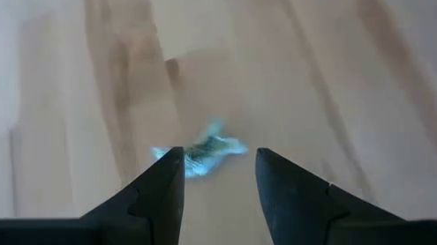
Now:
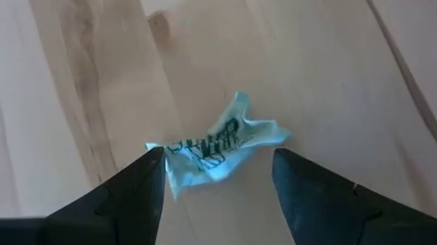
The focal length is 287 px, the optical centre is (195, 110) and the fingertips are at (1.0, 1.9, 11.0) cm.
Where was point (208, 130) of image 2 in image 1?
[194, 141]
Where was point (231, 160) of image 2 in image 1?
[209, 163]
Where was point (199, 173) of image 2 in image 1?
[188, 170]
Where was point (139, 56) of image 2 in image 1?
[158, 86]
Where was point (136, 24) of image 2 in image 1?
[157, 65]
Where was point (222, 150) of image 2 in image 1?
[202, 155]
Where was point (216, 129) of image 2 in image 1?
[199, 141]
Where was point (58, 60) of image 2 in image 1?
[105, 86]
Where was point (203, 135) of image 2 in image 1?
[191, 144]
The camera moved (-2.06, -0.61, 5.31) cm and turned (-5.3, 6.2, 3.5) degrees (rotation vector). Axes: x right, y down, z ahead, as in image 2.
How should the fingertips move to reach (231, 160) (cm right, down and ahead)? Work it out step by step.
Match in image 1: (209, 163)
Lens distortion: small
Without the rotation = (209, 163) rotated by (5.3, -6.2, -3.5) degrees = (180, 136)
Parallax in x = 180 − 231 = -51 px
Pixels from centre = 180 − 195 = -15 px
Depth = (focal length × move right − pixels from centre × move ahead) / parallax = (287 × (-2.06) − (-15) × 5.31) / (-51) = (-591.22 − (-79.65)) / (-51) = -511.57 / (-51) = 10.0 cm
Right of the camera = (x − centre x) × depth / focal length = (231 − 195) × 10.0 / 287 = 1.3 cm
Down from the camera = (y − centre y) × depth / focal length = (160 − 110) × 10.0 / 287 = 1.7 cm
Offset = (right, down, depth) − fingertips = (1.3, 1.7, 10.0) − (1.0, 1.9, 11.0) = (0.3, -0.2, -1.0) cm
Would the fingertips close on that exact spot? yes
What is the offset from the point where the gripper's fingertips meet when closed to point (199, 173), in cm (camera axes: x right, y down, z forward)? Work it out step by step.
Match in image 1: (188, 170)
Lens distortion: small
Without the rotation = (188, 170) rotated by (5.3, -6.2, -3.5) degrees = (160, 144)
Parallax in x = 160 − 199 = -39 px
Pixels from centre = 160 − 195 = -35 px
Depth = (focal length × move right − pixels from centre × move ahead) / parallax = (287 × (-2.06) − (-35) × 5.31) / (-39) = (-591.22 − (-185.85)) / (-39) = -405.37 / (-39) = 10.4 cm
Right of the camera = (x − centre x) × depth / focal length = (199 − 195) × 10.4 / 287 = 0.1 cm
Down from the camera = (y − centre y) × depth / focal length = (173 − 110) × 10.4 / 287 = 2.3 cm
Offset = (right, down, depth) − fingertips = (0.1, 2.3, 10.4) − (1.0, 1.9, 11.0) = (-0.9, 0.4, -0.6) cm
Would the fingertips close on that exact spot? yes
